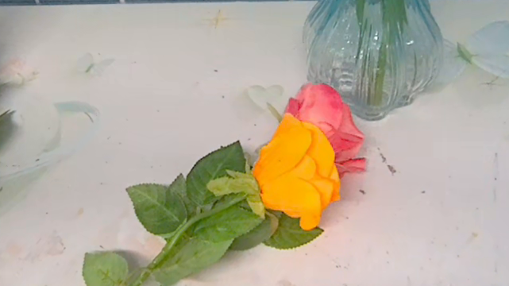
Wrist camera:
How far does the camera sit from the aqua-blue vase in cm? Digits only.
40.9
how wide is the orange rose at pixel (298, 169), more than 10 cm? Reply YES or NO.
NO
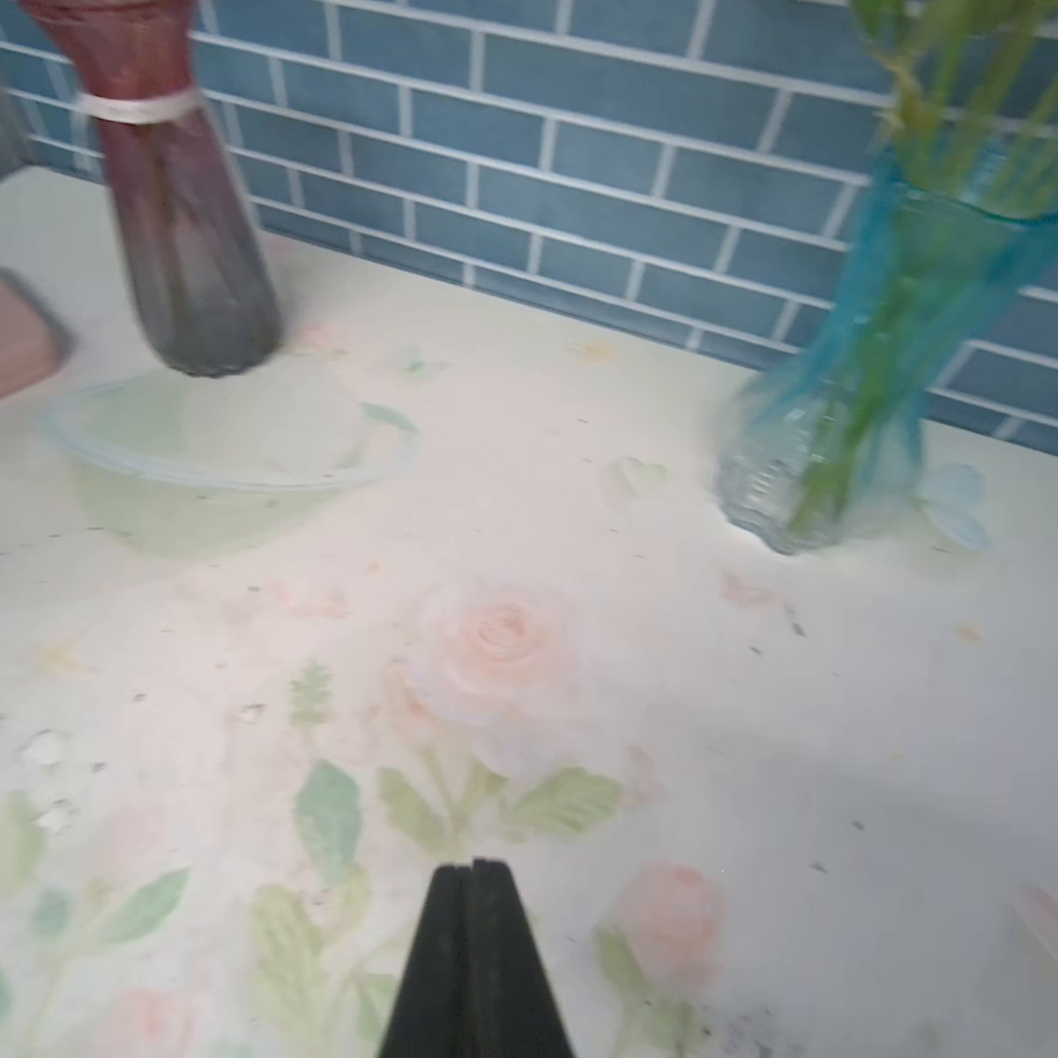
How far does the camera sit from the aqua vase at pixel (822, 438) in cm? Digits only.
32.9
